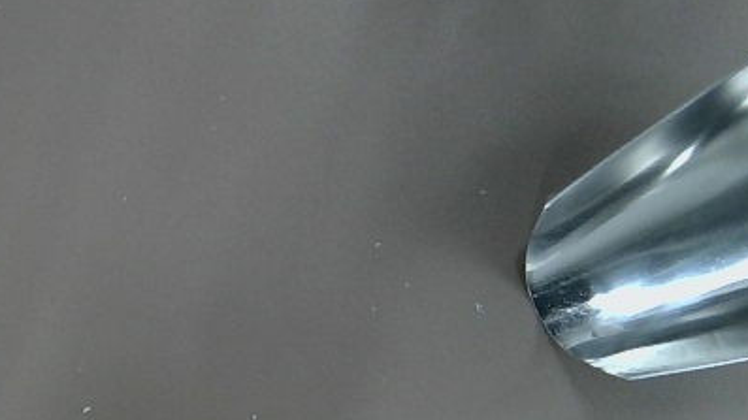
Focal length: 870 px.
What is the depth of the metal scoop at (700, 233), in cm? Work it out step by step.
Actual size ≈ 9.2 cm
Opposite edges: (678, 109), (725, 363)
Size in pixels = √((725 - 678)² + (363 - 109)²) = 258 px
Distance = focal length × actual size / size in pixels = 870 × 9.2 / 258 = 31.0 cm
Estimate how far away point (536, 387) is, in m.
0.32
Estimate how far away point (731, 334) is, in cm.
30.6
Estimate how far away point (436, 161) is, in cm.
33.2
